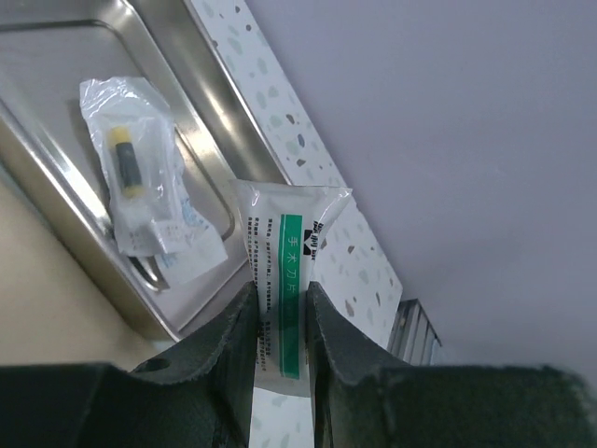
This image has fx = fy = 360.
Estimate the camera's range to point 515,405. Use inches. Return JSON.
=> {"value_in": 1.2}
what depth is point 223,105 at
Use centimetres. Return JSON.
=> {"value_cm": 28.2}
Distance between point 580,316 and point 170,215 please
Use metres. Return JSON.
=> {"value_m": 0.507}
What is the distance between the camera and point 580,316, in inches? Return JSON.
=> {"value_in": 18.0}
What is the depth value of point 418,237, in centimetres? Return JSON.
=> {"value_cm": 48.1}
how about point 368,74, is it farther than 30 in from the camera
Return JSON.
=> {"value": false}
